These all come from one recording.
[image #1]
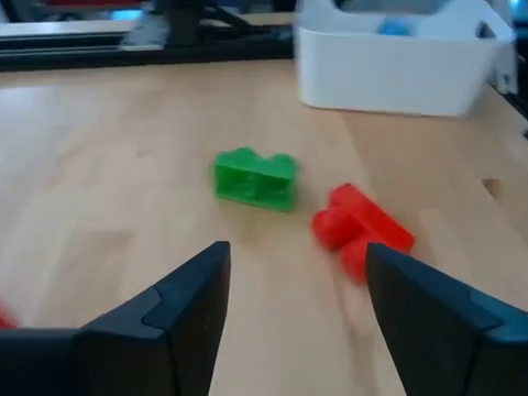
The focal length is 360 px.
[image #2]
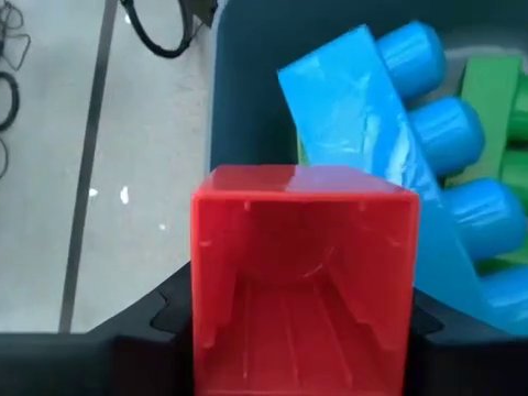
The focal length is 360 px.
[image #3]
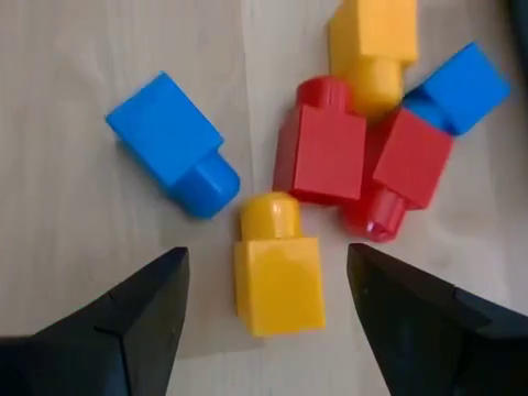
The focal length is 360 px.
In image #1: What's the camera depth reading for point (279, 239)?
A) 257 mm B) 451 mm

A

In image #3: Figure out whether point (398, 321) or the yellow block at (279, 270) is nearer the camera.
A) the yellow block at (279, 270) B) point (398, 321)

B

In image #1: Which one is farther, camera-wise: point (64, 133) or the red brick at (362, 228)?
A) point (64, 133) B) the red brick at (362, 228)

A

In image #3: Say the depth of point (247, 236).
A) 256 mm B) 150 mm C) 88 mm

B

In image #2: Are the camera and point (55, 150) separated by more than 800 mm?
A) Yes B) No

A

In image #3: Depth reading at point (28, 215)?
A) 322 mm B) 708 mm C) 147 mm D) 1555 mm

C

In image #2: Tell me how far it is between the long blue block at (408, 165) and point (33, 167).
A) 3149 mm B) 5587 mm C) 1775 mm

C

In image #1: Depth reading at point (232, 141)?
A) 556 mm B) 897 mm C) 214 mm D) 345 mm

D

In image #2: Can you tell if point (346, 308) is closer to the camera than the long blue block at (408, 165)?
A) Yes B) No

A

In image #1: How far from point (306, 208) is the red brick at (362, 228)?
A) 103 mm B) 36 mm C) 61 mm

C

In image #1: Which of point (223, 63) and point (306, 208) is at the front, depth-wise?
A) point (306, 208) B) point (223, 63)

A

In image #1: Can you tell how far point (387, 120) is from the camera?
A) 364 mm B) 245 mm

A

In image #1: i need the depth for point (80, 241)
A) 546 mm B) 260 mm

B

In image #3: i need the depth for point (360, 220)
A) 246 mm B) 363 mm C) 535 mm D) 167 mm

D

